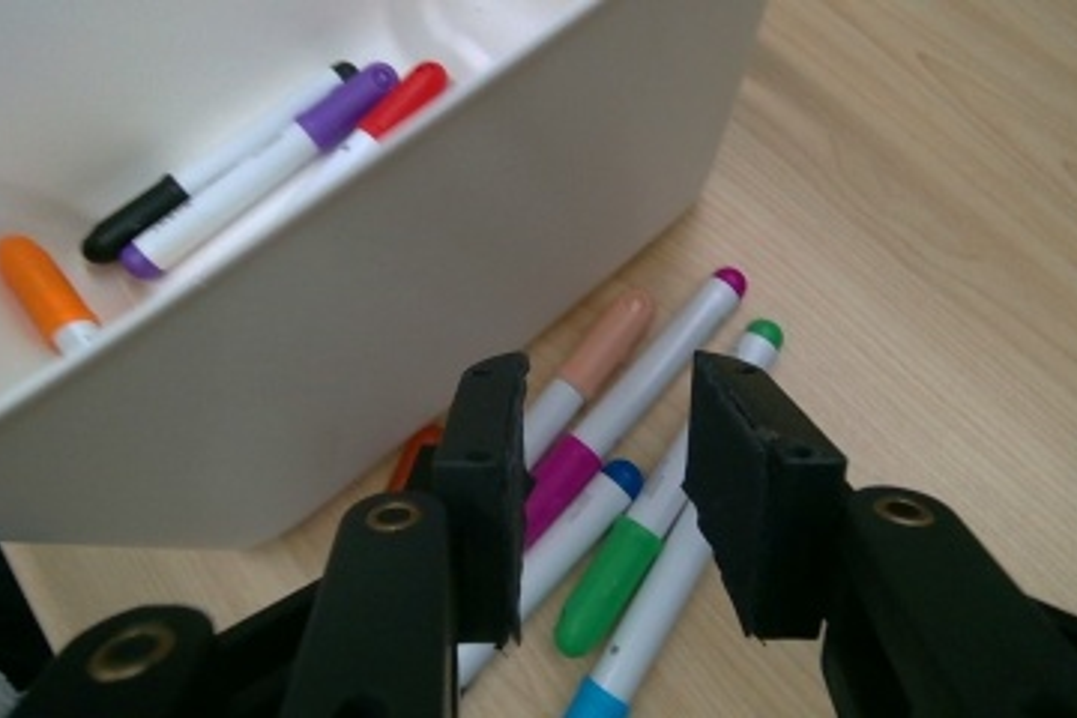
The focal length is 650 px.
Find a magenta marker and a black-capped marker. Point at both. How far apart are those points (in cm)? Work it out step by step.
Magenta marker: pixel (327, 124), depth ≈ 26.5 cm
Black-capped marker: pixel (160, 201), depth ≈ 25.8 cm
Offset across the image ≈ 7.3 cm
Depth offset = 26.5 − 25.8 = 0.7 cm
Straight-line distance = √(offset across the image² + depth offset²) = √(7.3² + 0.7²) = 7.3 cm
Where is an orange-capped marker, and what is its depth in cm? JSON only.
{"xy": [67, 321], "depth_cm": 22.5}
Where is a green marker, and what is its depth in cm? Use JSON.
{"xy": [608, 584], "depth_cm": 20.7}
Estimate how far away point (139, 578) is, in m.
0.23
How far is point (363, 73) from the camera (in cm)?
27.1
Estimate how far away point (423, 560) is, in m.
0.06
